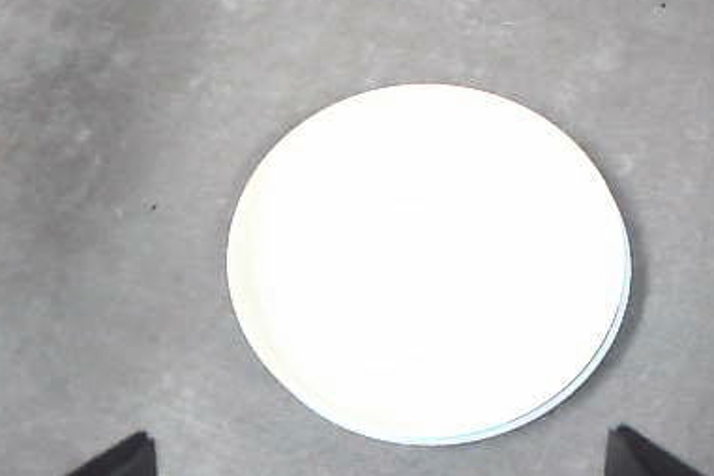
**Q: how far are the fingertips from the white plate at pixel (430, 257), in inches?**
13.5

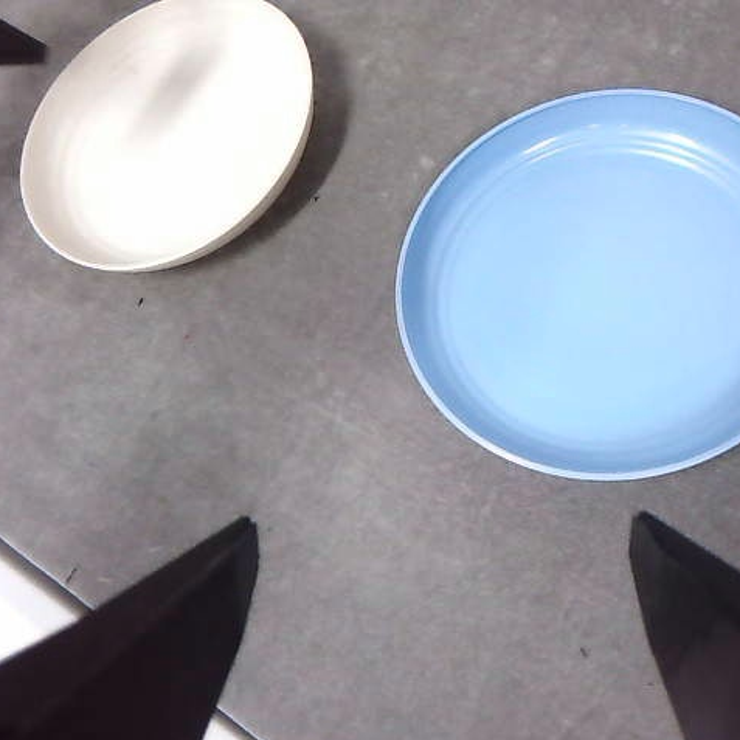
**Q: how far are the fingertips from the white plate at pixel (168, 135), in inches?**
16.3

